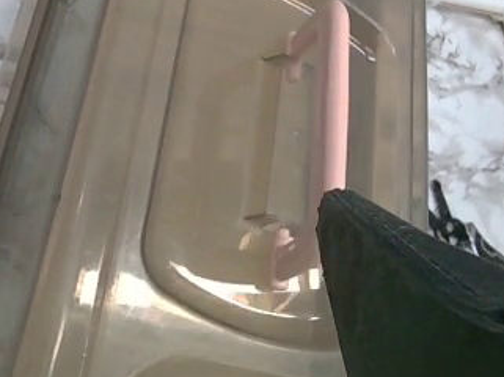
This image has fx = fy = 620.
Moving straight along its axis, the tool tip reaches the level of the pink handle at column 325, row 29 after 11.1 cm.
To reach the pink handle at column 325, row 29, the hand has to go right.
